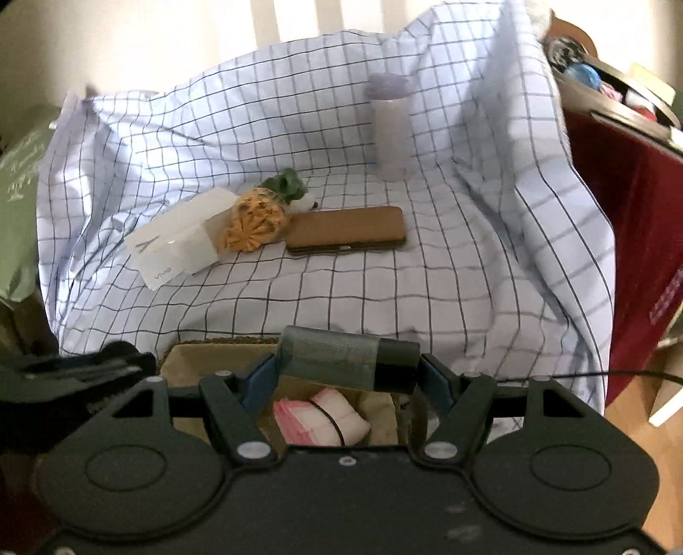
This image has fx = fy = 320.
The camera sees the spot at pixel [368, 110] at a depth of 519 millimetres.
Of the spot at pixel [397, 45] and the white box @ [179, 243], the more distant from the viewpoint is the spot at pixel [397, 45].
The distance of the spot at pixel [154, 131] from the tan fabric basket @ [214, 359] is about 486 millimetres.
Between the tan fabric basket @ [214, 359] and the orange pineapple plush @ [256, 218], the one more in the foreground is the tan fabric basket.
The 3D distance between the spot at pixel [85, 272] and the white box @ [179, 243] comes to 239 millimetres.
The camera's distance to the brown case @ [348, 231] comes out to 393 millimetres.
